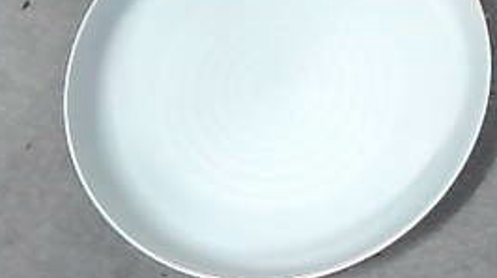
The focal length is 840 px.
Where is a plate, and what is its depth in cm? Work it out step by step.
Position in the image: (279, 69)
Endpoints: (64, 100), (490, 70)
Span in the image = sqrt((490 - 64)^2 + (100 - 70)^2) = 427 px
Real span: about 18.5 cm
Distance from the camera = focal length * real span / span in the image = 840 * 18.5 / 427 = 36.4 cm
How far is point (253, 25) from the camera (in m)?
0.386
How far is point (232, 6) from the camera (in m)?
0.392
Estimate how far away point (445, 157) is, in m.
0.337
